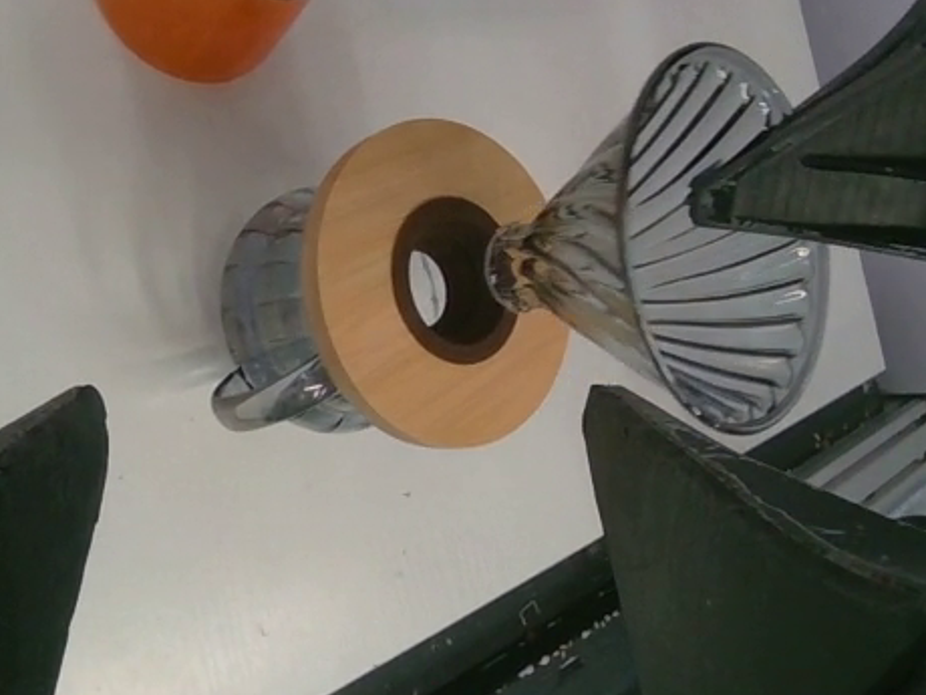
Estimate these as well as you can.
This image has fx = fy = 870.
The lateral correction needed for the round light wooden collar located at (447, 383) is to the right.
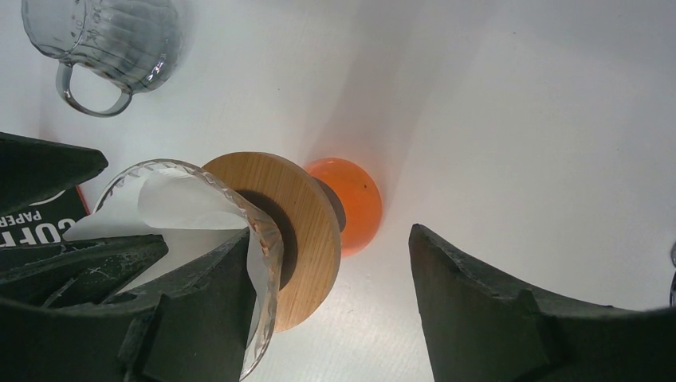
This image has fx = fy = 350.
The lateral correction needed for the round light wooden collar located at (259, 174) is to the left.
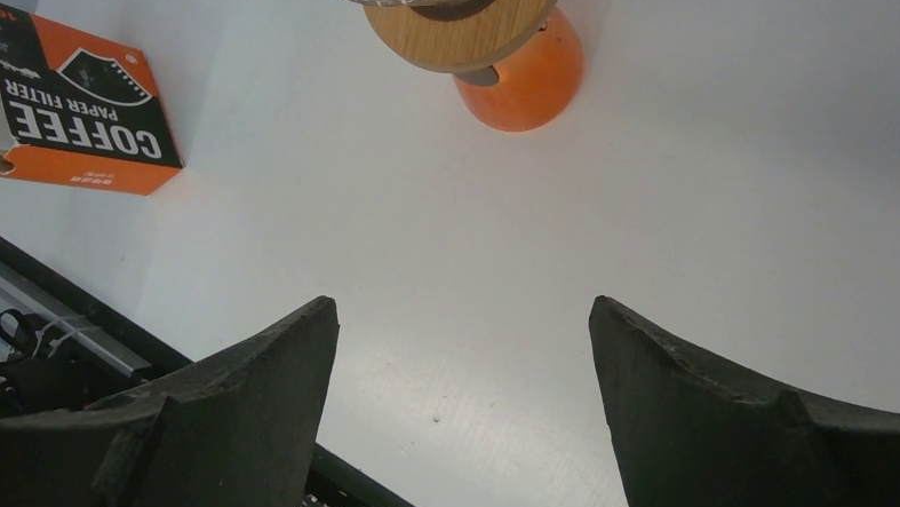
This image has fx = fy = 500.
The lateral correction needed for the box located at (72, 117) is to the left.
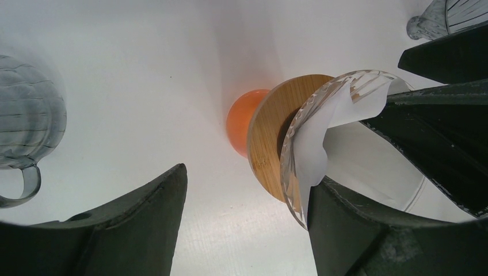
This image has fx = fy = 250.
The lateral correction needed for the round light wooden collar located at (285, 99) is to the right.
